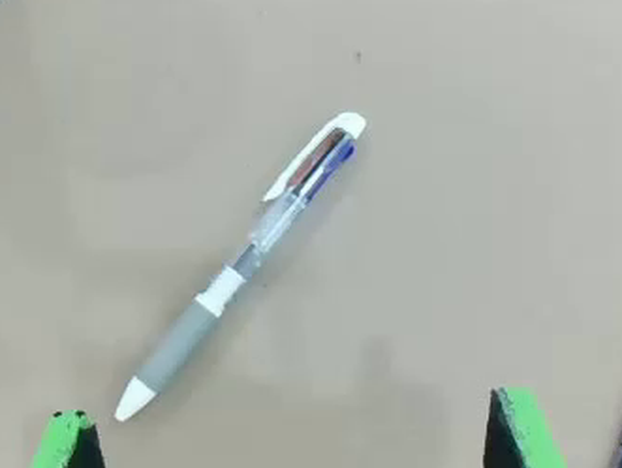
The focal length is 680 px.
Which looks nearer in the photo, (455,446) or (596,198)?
(455,446)

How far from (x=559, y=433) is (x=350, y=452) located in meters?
0.090

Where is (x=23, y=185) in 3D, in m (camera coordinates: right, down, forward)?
(-0.105, -0.019, 0.235)

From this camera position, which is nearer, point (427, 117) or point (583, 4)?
point (427, 117)

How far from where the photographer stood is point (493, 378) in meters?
0.259

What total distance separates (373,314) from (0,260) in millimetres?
139

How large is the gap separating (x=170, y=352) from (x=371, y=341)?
0.244 feet

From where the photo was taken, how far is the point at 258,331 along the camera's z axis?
245 mm

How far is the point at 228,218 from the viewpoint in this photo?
247mm

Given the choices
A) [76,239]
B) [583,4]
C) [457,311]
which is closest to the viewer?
[76,239]

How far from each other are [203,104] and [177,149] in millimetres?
20

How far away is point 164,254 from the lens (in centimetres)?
24.1

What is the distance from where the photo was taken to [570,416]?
0.264 m

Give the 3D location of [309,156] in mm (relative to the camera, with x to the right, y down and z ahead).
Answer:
(-1, -29, 255)

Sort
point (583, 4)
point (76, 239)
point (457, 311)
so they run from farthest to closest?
point (583, 4), point (457, 311), point (76, 239)

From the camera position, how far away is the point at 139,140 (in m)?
0.245

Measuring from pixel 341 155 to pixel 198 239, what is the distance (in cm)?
6.1

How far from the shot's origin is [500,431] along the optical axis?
126mm

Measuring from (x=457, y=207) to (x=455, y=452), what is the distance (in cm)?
9.6

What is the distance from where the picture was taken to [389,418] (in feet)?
0.819

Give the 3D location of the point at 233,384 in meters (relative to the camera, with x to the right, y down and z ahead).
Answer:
(-0.028, 0.054, 0.241)

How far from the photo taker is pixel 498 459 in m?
0.126
